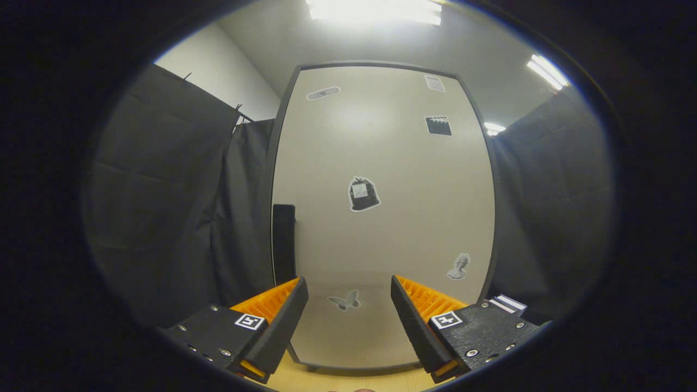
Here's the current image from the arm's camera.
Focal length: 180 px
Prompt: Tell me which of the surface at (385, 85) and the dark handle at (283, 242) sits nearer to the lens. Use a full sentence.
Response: Between the surface at (385, 85) and the dark handle at (283, 242), the lens is nearest to the dark handle at (283, 242).

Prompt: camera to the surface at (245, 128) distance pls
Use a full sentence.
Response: Looking through the camera, the surface at (245, 128) is about 105.1 centimetres away.

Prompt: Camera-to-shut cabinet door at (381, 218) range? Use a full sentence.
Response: The depth of the shut cabinet door at (381, 218) is 23.1 centimetres.

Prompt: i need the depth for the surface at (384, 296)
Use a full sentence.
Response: The surface at (384, 296) lies at roughly 22.2 centimetres from the camera.

